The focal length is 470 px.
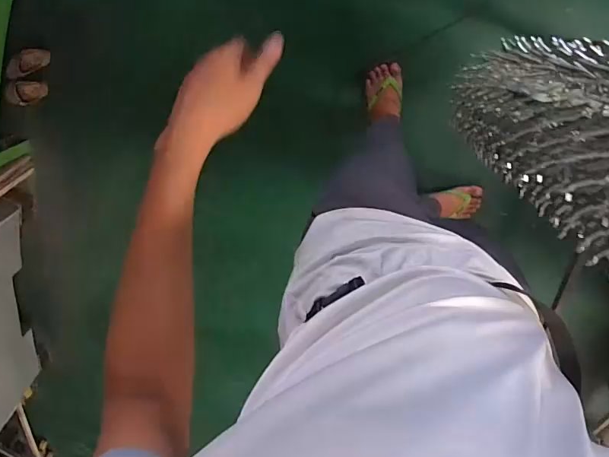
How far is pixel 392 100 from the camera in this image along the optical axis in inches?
50.79

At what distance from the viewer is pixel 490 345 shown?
0.30m

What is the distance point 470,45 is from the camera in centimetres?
127.5

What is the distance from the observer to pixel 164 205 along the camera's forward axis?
0.38 metres

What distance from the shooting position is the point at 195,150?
40.6 centimetres

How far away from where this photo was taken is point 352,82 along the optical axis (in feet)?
4.35

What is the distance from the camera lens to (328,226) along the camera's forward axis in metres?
0.51

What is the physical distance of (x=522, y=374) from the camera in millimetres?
267

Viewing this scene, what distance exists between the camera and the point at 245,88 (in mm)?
438
